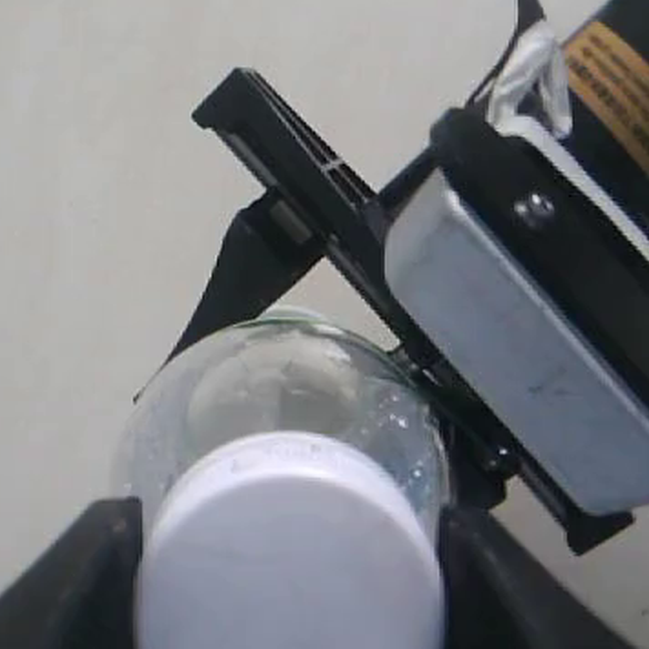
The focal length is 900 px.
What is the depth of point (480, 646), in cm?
9.8
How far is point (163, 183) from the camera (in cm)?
37.3
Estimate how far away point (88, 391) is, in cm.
36.1
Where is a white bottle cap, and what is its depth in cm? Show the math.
Location: (294, 600)
Endpoints: (137, 606), (442, 606)
Apparent span = 442 - 137 = 305 px
Physical span ≈ 3.4 cm
Distance = focal length · physical span / apparent span = 900 · 3.4 / 305 = 10.0 cm
